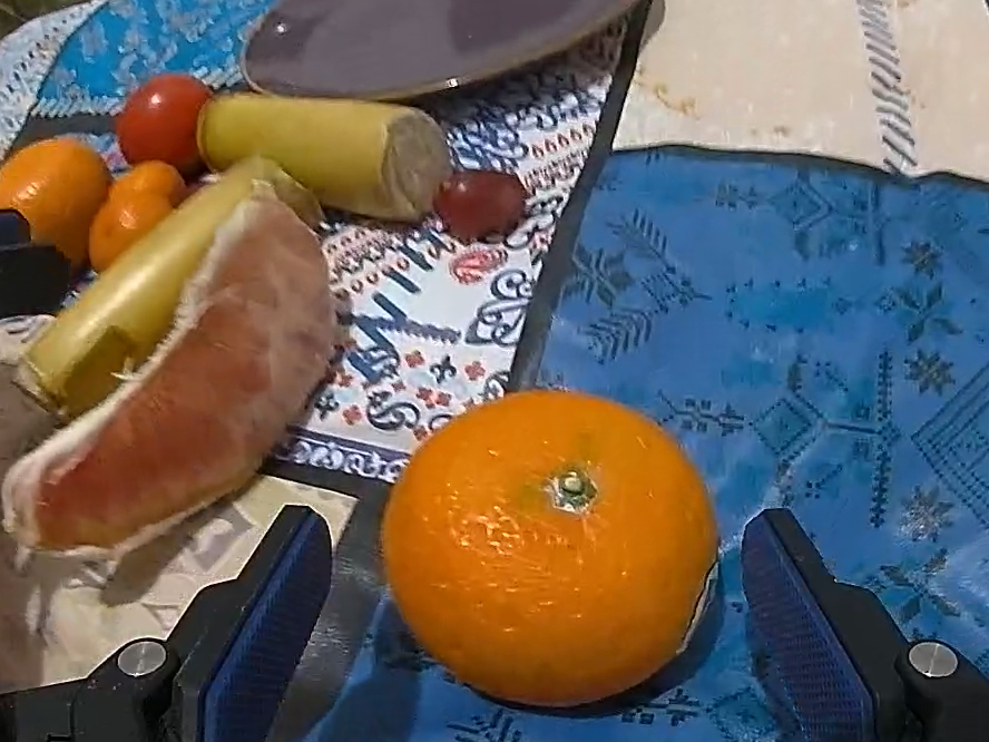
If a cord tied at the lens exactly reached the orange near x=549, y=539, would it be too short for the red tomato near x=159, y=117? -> yes
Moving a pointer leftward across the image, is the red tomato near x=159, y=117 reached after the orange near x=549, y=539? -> yes
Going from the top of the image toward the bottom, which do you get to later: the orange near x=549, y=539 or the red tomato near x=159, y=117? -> the orange
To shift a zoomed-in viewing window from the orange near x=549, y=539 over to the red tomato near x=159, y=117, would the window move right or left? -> left
